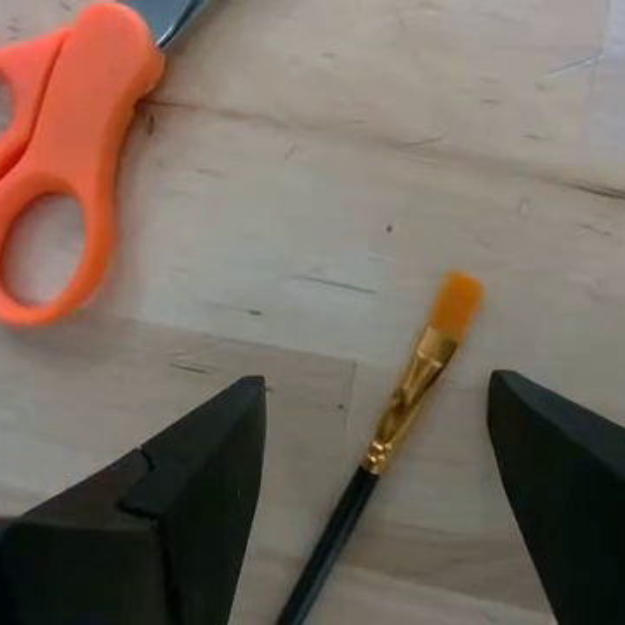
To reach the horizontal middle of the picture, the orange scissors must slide right.
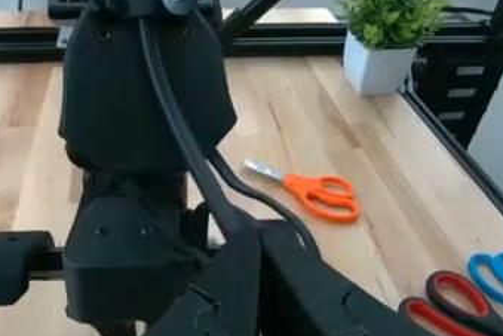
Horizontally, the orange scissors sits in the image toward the right.
